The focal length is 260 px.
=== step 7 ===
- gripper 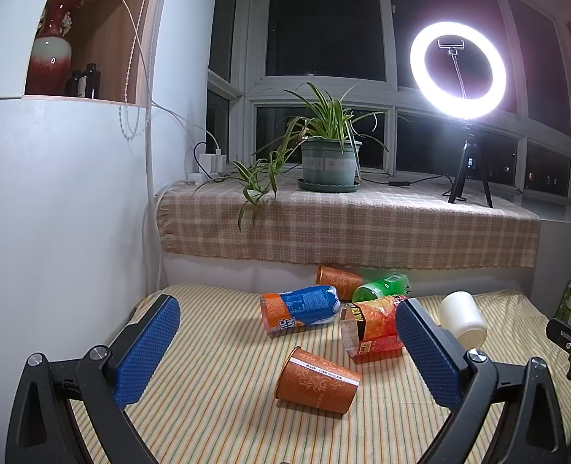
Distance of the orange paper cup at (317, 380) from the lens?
239 mm.
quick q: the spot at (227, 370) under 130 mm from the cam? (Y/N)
N.
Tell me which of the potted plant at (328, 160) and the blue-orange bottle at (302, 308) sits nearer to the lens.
The blue-orange bottle.
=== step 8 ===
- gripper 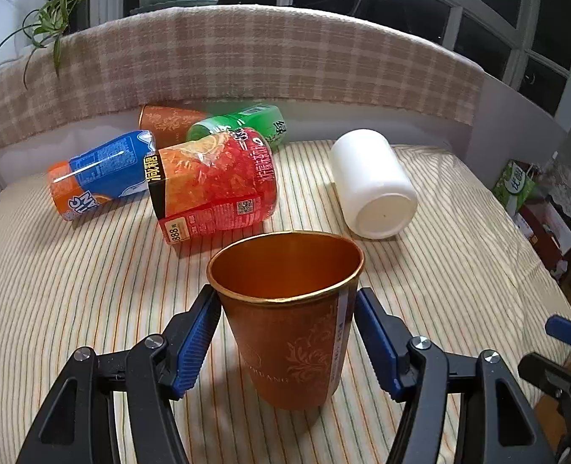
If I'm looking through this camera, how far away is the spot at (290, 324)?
85 mm.
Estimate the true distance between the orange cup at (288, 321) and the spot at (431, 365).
49 mm.
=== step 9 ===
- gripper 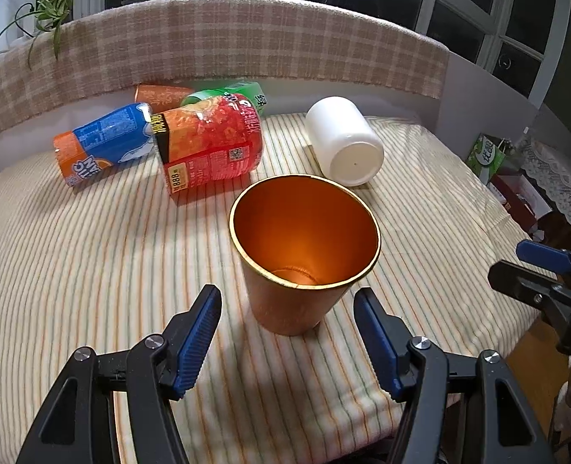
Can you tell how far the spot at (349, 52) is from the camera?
339 mm.
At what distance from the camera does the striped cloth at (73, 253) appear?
172 mm.
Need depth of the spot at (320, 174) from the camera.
286 mm.
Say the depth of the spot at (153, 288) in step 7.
529 mm.
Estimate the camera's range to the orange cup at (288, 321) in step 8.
85 mm.
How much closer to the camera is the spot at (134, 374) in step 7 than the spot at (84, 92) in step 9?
189 mm.
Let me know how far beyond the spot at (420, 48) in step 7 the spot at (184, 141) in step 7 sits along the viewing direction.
177 mm.
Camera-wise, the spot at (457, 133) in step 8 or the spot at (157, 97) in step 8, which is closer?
The spot at (157, 97) in step 8.
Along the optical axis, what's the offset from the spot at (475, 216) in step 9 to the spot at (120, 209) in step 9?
-56 mm.
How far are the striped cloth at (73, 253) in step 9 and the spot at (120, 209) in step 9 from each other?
65 mm.
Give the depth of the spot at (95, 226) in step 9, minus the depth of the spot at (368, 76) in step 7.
-827 mm.
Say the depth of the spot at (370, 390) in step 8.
145 mm.
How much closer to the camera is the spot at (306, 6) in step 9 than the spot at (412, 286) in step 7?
225 mm.
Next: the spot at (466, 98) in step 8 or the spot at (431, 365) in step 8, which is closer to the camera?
The spot at (431, 365) in step 8.
